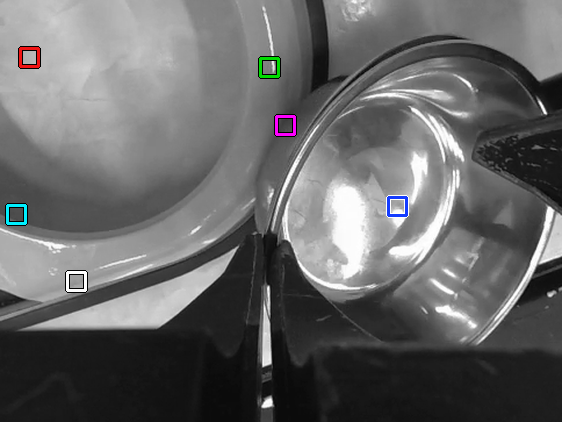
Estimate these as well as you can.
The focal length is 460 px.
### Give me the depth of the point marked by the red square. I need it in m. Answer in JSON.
{"answer_m": 0.192}

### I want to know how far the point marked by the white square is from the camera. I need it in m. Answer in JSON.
{"answer_m": 0.187}

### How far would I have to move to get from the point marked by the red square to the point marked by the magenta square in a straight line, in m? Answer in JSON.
{"answer_m": 0.117}

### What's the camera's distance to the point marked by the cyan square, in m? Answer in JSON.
{"answer_m": 0.214}

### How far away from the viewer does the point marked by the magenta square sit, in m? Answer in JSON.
{"answer_m": 0.182}

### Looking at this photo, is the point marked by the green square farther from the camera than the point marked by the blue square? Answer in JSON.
{"answer": false}

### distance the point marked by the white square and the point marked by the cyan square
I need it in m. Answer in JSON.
{"answer_m": 0.058}

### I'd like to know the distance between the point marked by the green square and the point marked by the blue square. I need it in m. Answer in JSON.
{"answer_m": 0.090}

